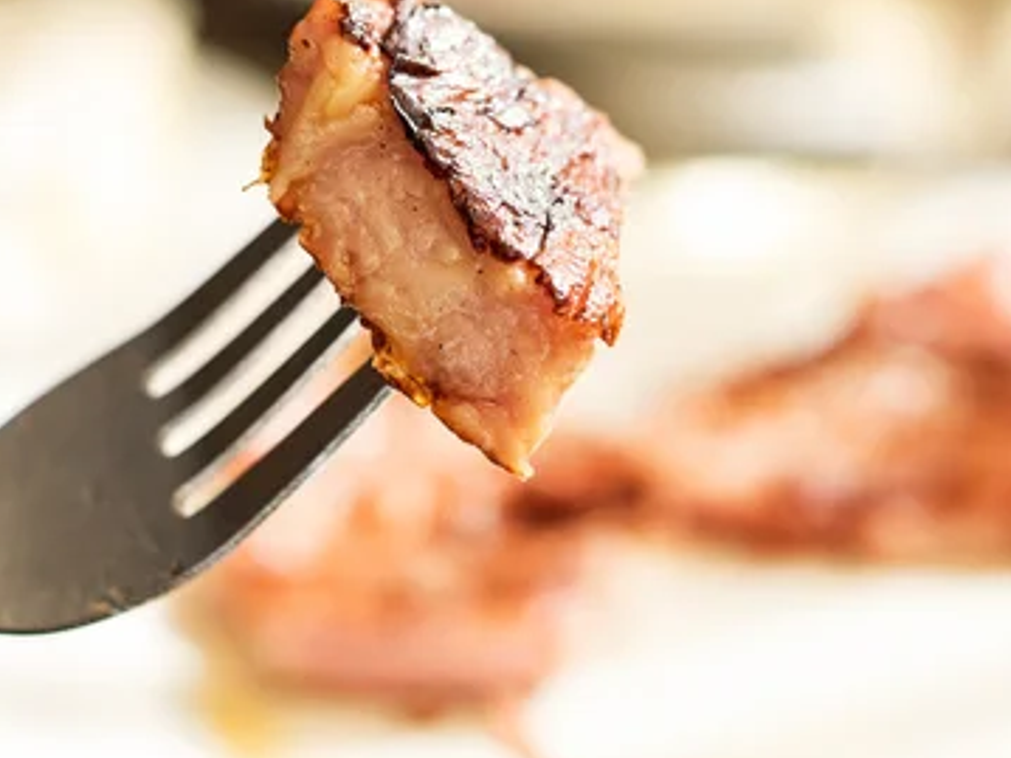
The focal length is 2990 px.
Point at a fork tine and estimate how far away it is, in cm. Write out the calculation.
Location: (297, 455)
Opposite edges: (218, 528), (381, 379)
Size in the image = √((381 − 218)² + (528 − 379)²) = 221 px
Real size ≈ 1.9 cm
Distance from the camera = focal length × real size ÷ size in the image = 2990 × 1.9 ÷ 221 = 25.7 cm
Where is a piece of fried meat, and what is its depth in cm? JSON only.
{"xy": [451, 207], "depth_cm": 24.2}
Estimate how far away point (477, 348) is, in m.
0.24
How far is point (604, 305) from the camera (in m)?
0.24
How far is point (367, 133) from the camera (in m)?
0.24
